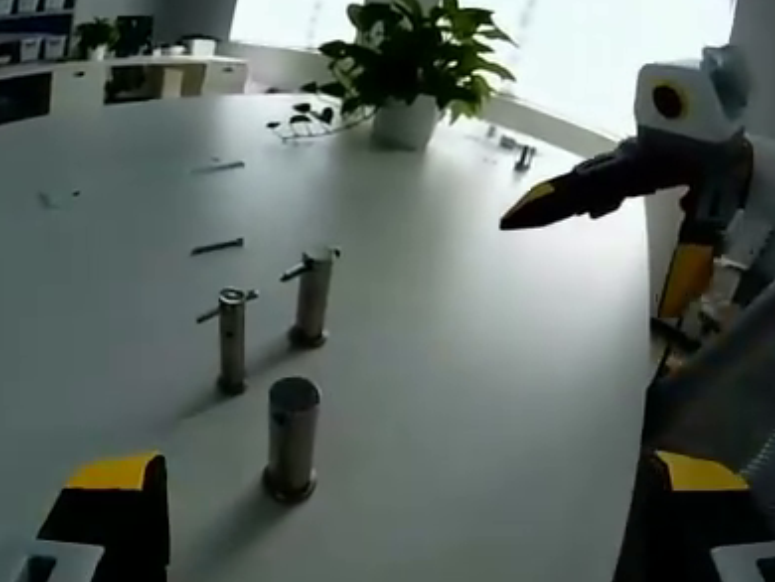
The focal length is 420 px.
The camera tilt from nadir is 59°.
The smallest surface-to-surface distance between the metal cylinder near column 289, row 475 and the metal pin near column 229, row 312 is 5.5 cm.
